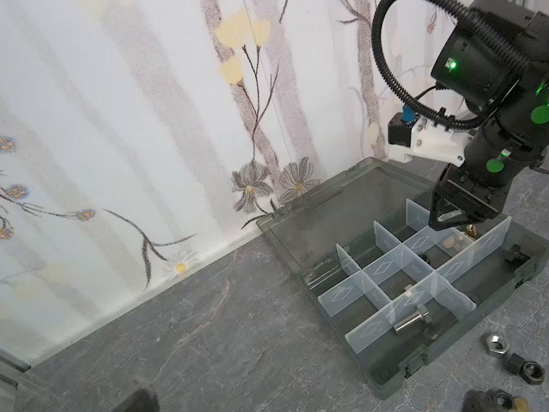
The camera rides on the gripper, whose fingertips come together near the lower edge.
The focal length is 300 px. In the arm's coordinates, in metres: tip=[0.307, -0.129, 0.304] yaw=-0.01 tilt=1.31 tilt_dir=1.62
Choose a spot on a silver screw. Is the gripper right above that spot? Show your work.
Silver screw: pixel (412, 321)
Going straight down, the gripper lands: below the image
Gap right in the image ≈ 0.086 m
Gap up in the image ≈ 0.183 m
Image right, in the arm's axes = (cos(yaw), sin(yaw)) = (cos(-0.01), sin(-0.01)) = (1.000, -0.010)
Image up, in the arm's axes = (-sin(yaw), cos(yaw)) = (0.010, 1.000)
Move = gap right · image right + gap up · image up = 0.086 · (1.000, -0.010) + 0.183 · (0.010, 1.000) = (0.088, 0.182) m
Goal = tip + move = (0.307, -0.129) + (0.088, 0.182) = (0.395, 0.053) m
Distance to move = √(0.088² + 0.182²) = 0.202 m
Lined up (within 0.02 m)? 0.202 ≥ 0.02, so no
